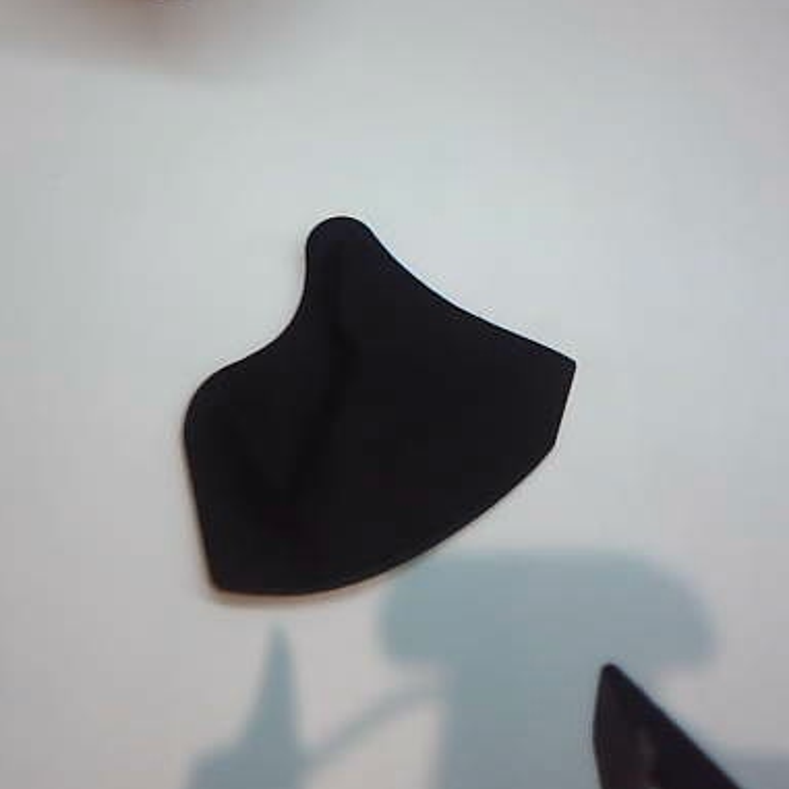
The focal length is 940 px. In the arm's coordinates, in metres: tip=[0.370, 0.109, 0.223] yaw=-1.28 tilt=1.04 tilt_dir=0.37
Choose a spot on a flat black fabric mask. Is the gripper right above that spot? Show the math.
Flat black fabric mask: at (369, 415)
Spot straight below the gripper: (376, 773)
Offset right in the picture ≈ 0.000 m
Offset up in the picture ≈ 0.102 m
Picture right, in the arm's axes = (cos(yaw), sin(yaw)) = (cos(-1.28), sin(-1.28)) = (0.287, -0.958)
Picture up, in the arm's axes = (-sin(yaw), cos(yaw)) = (0.958, 0.287)
Move = offset right · picture right + offset up · picture up = 0.000 · (0.287, -0.958) + 0.102 · (0.958, 0.287) = (0.098, 0.029) m
New position = tip + move = (0.370, 0.109) + (0.098, 0.029) = (0.468, 0.138) m
Length of the move = √(0.098² + 0.029²) = 0.102 m
Lined up (within 0.02 m)? 0.102 ≥ 0.02, so no
